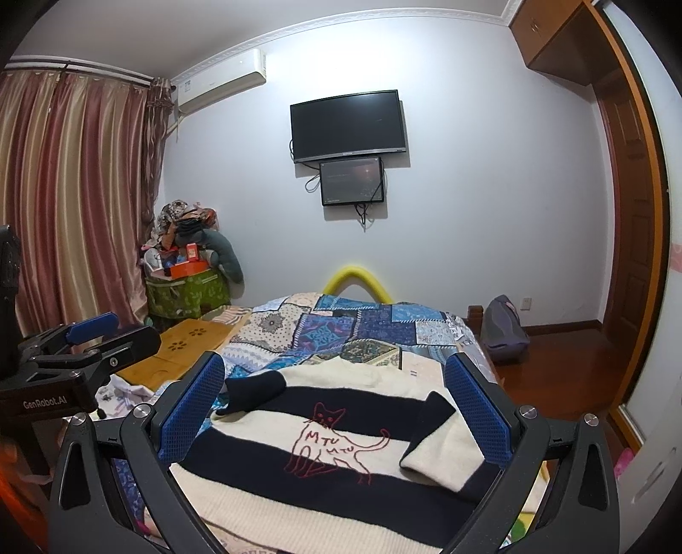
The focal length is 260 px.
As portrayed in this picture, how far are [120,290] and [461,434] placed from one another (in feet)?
6.838

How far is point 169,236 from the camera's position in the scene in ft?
5.817

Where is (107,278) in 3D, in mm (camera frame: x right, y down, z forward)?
(-1594, -29, 1354)

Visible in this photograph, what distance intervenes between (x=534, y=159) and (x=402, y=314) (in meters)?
1.513

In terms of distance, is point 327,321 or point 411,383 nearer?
point 411,383

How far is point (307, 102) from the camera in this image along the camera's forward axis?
147.3 centimetres

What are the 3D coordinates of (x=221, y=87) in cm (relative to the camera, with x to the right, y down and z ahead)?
(-88.8, -155.0, 151.5)

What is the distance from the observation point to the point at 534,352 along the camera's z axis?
135.4 centimetres

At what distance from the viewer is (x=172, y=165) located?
1.920 metres

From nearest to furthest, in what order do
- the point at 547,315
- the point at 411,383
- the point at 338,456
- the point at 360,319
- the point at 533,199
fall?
the point at 338,456 < the point at 411,383 < the point at 360,319 < the point at 533,199 < the point at 547,315

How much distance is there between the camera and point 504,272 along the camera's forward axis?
1.526 metres

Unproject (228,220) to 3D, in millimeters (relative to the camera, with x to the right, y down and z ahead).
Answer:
(-821, -489, 1909)

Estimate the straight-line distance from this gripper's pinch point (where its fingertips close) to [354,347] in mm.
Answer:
589

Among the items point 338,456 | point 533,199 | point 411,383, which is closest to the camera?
point 338,456

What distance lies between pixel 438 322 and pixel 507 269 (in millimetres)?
1080

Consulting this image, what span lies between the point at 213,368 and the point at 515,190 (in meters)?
1.899

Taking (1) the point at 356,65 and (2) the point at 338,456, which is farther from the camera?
(1) the point at 356,65

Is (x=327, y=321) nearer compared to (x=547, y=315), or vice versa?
(x=327, y=321)

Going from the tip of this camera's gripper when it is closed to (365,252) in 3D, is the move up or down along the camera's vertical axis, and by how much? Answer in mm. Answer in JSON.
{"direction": "up", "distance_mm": 238}

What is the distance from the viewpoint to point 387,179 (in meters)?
1.566

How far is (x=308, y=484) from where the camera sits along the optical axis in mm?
256

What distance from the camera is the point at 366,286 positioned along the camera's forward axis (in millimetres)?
1768

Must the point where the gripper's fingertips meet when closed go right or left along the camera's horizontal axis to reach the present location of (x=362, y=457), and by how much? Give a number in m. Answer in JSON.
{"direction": "right", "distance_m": 0.042}

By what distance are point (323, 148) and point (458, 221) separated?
99.0 centimetres

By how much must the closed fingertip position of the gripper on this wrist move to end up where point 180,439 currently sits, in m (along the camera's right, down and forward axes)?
(-0.055, 0.018, -0.061)

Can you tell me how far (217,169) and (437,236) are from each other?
1.728 m

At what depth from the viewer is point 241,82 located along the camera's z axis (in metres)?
1.501
